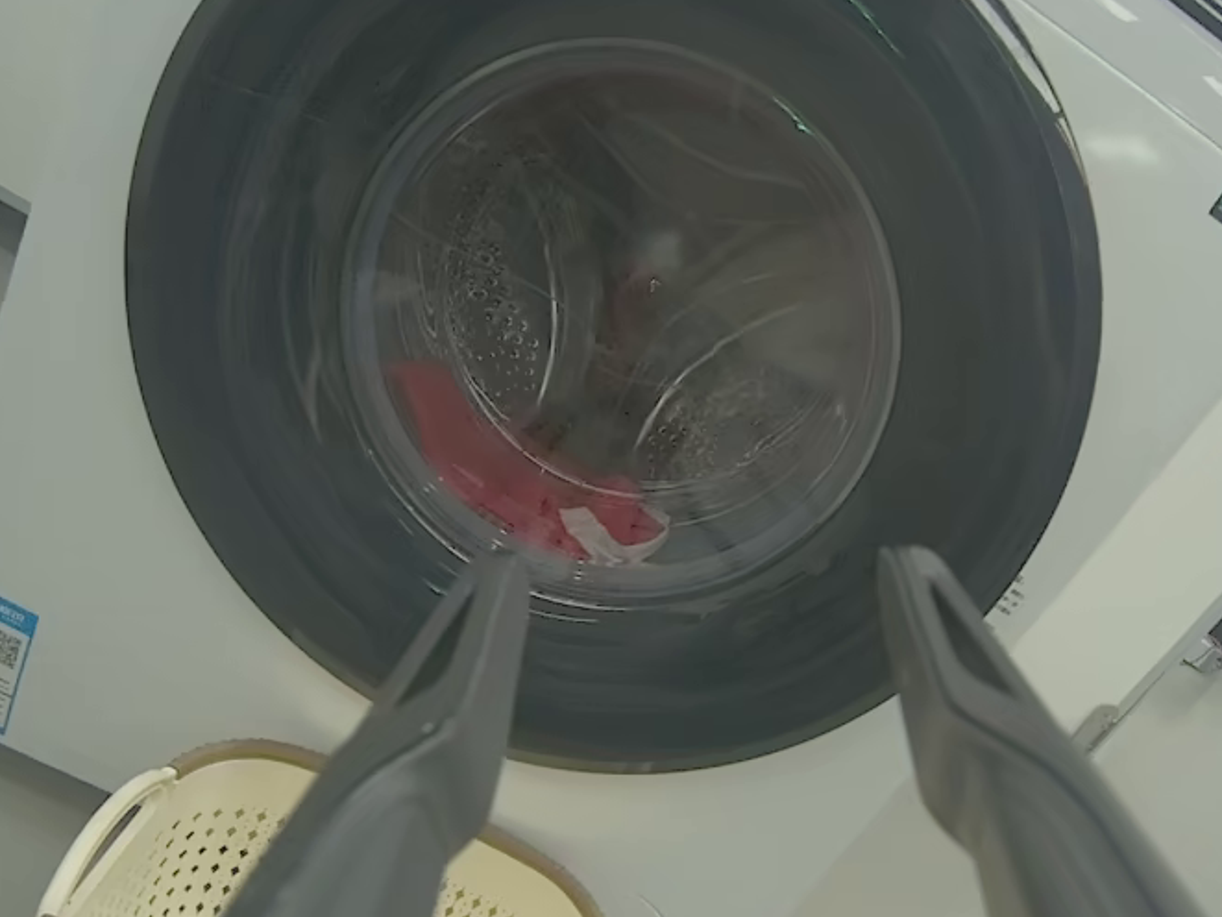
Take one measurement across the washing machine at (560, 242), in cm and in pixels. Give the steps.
Actual size: about 57.0 cm
Opposite edges: (92, 43), (1142, 489)
Size in the image = sqrt((1142 - 92)^2 + (489 - 43)^2) = 1141 px
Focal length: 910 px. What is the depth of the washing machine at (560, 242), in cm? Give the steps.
Distance from the camera = focal length * actual size / size in the image = 910 * 57.0 / 1141 = 45.5 cm
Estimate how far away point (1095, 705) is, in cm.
122.9
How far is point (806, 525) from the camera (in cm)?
50.3
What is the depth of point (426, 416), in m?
0.509
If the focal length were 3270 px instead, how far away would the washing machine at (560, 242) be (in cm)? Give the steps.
Distance from the camera = focal length * actual size / size in the image = 3270 * 57.0 / 1141 = 163.4 cm
